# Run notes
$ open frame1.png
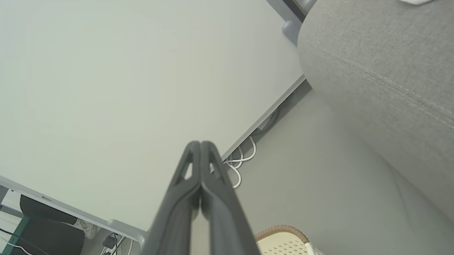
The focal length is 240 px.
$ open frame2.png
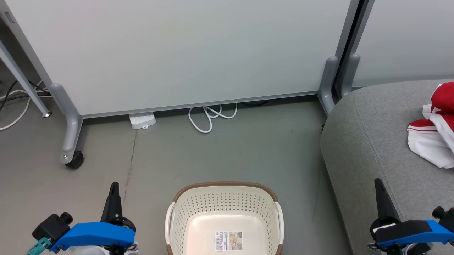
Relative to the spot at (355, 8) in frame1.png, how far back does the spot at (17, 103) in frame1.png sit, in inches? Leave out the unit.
13.1
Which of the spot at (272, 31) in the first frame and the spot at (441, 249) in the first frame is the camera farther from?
spot at (272, 31) in the first frame
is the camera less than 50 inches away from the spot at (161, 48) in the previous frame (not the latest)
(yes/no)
Yes.
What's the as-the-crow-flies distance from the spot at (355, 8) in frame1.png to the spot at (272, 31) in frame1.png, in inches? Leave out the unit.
16.5
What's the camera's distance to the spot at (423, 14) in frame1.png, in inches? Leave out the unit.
8.7
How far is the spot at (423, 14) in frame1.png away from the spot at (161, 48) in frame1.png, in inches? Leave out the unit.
22.7
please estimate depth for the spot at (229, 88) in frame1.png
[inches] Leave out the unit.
29.9
